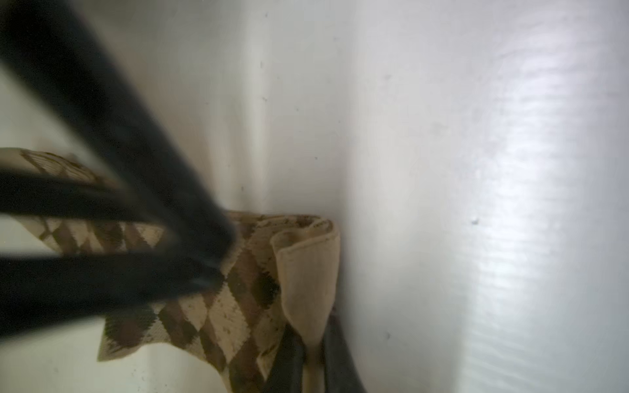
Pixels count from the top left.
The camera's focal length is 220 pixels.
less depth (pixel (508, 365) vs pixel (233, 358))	pixel (508, 365)
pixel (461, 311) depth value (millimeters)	77
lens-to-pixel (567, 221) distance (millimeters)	64
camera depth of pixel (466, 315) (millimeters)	77
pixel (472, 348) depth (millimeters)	77
